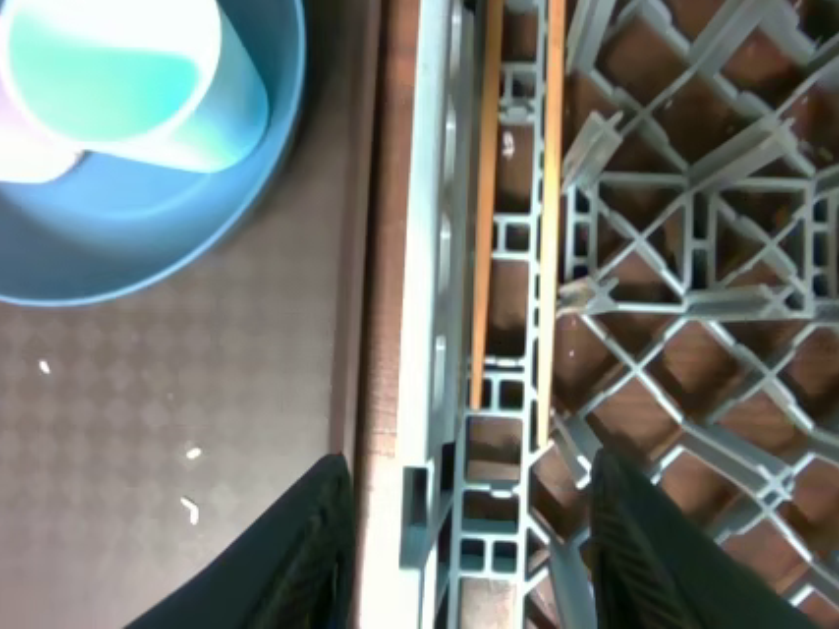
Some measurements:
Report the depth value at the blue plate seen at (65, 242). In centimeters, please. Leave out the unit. 29.3
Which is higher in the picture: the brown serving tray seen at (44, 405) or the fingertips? the brown serving tray seen at (44, 405)
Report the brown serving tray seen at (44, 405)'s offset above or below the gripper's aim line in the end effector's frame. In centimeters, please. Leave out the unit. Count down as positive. 10.9
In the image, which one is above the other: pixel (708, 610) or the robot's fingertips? the robot's fingertips
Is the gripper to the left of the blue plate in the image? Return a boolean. false
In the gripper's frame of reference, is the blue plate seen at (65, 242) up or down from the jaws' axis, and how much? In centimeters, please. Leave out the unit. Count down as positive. 3.8
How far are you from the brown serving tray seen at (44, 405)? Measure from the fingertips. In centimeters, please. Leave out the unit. 28.0
